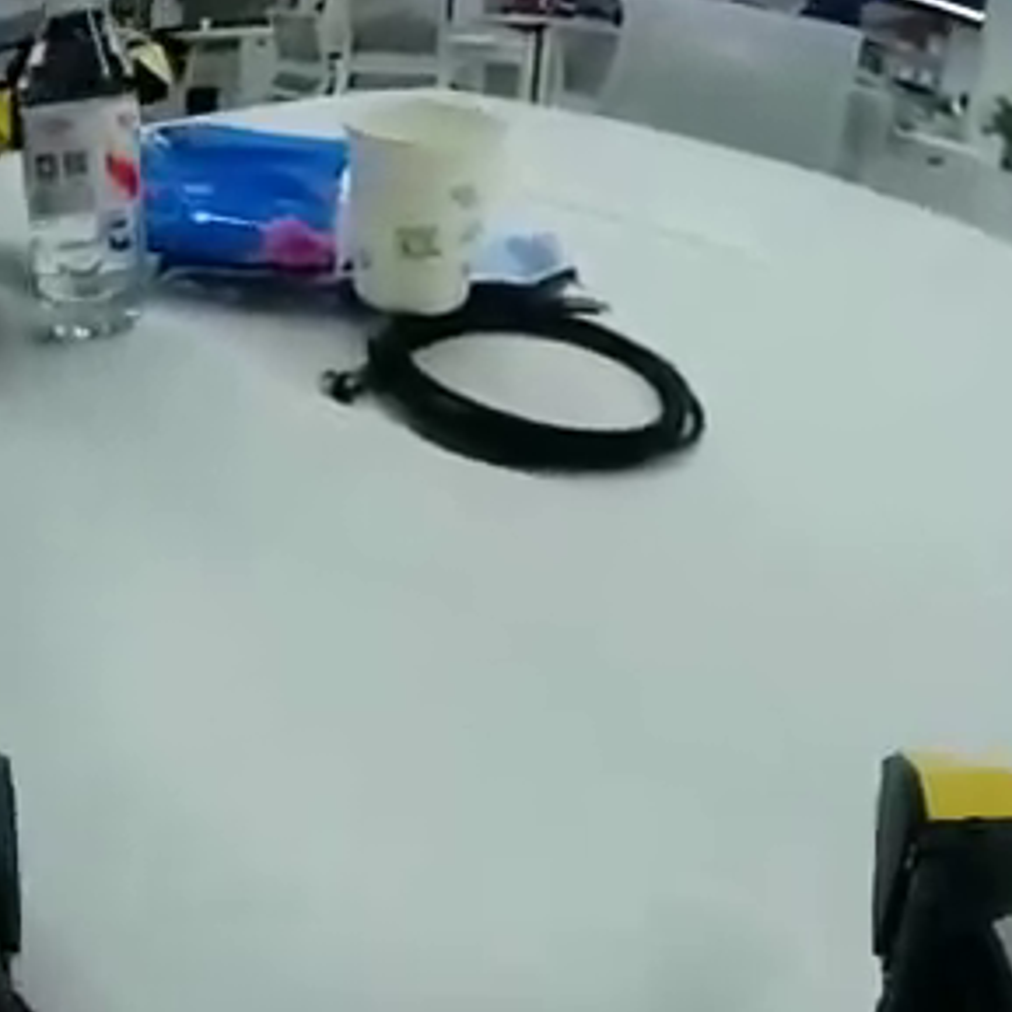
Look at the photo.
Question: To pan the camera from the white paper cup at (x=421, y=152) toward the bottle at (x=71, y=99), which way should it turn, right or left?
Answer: Left

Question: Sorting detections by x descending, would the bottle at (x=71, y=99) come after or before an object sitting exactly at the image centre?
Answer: After

